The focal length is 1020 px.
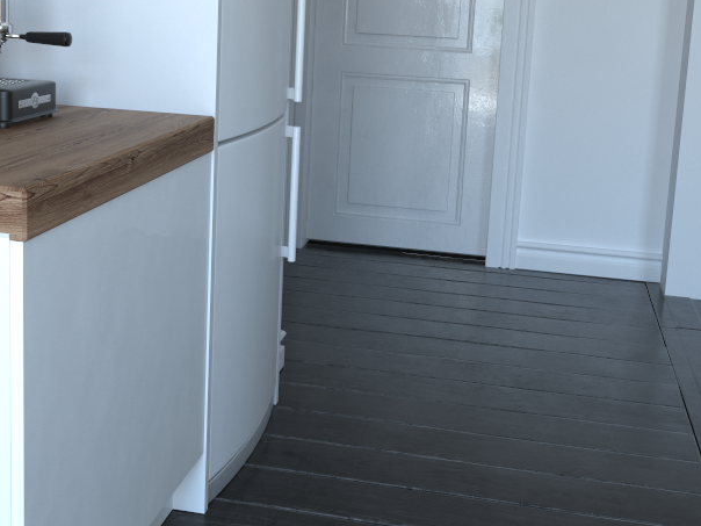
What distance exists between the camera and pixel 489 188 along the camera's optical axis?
433 centimetres

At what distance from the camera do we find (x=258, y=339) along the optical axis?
8.24 ft

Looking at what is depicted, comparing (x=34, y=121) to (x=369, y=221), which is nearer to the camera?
(x=34, y=121)

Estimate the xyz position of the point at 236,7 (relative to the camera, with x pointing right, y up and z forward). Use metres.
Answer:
(-0.24, 0.53, 2.09)

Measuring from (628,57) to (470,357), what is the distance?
1.51 m

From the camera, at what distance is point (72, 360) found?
1.55 meters

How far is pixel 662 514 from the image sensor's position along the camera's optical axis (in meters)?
2.42

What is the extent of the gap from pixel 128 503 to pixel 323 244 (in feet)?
9.33

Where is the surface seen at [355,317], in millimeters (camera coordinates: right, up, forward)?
(18, -187, 3622)

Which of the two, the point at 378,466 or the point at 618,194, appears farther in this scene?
the point at 618,194

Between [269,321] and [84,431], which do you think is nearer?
[84,431]

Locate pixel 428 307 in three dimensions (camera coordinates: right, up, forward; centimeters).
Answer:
(29, -16, 378)

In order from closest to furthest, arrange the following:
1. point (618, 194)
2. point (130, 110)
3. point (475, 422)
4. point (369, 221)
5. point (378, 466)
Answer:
point (130, 110) < point (378, 466) < point (475, 422) < point (618, 194) < point (369, 221)

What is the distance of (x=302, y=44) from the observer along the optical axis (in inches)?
101

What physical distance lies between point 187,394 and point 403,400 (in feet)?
3.21

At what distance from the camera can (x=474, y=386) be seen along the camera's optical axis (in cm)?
309

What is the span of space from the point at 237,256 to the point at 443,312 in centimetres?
156

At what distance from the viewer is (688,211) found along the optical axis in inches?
156

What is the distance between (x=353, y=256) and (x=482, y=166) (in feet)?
2.19

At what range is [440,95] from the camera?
4.27m

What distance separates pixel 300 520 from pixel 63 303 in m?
1.00

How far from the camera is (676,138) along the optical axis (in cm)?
401

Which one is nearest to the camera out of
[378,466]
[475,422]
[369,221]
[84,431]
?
[84,431]
